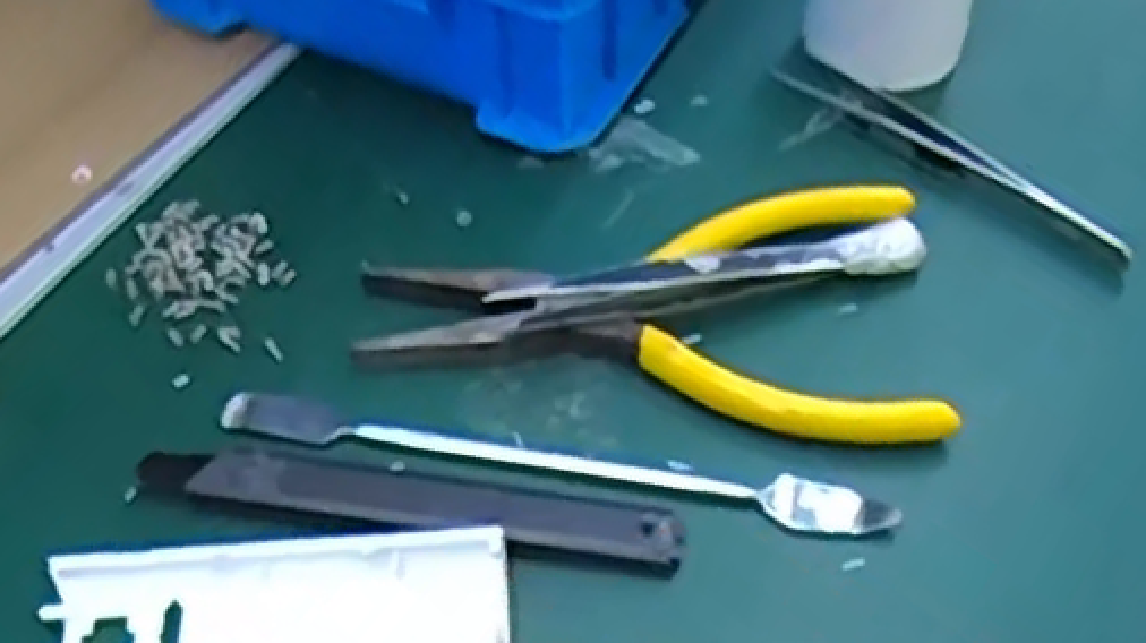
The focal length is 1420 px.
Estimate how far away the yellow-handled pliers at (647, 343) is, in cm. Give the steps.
Edge pixels: (366, 272), (959, 426)
Real span parallel to the image plane: about 16.3 cm
Apparent span = sqrt((959 - 366)^2 + (426 - 272)^2) = 613 px
Distance = focal length * real span / apparent span = 1420 * 16.3 / 613 = 37.8 cm
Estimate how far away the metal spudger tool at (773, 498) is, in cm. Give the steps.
Edge pixels: (229, 401), (897, 523)
Real span parallel to the image plane: about 16.7 cm
Apparent span = sqrt((897 - 229)^2 + (523 - 401)^2) = 679 px
Distance = focal length * real span / apparent span = 1420 * 16.7 / 679 = 34.9 cm
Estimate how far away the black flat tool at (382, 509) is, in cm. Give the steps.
Edge pixels: (142, 462), (684, 543)
Real span parallel to the image plane: about 13.1 cm
Apparent span = sqrt((684 - 142)^2 + (543 - 462)^2) = 548 px
Distance = focal length * real span / apparent span = 1420 * 13.1 / 548 = 33.9 cm
